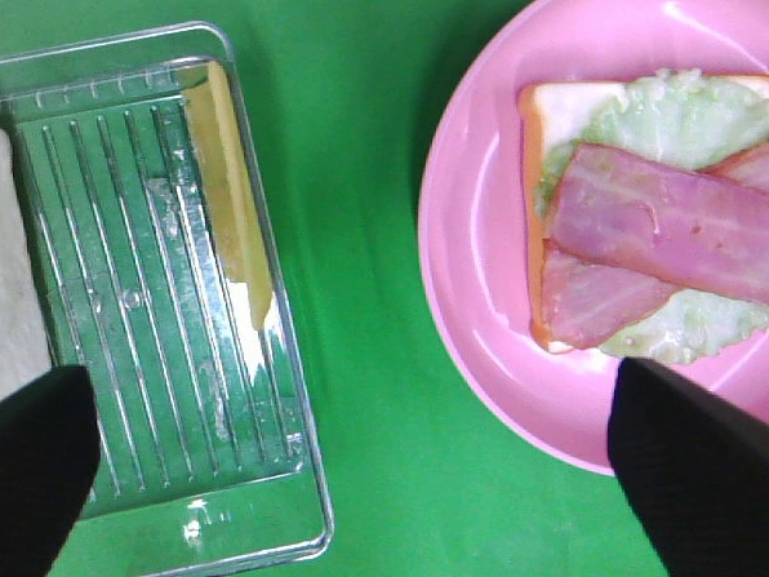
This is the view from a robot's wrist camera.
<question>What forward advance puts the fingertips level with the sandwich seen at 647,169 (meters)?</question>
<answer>0.139 meters</answer>
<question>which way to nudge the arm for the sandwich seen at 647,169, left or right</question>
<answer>right</answer>
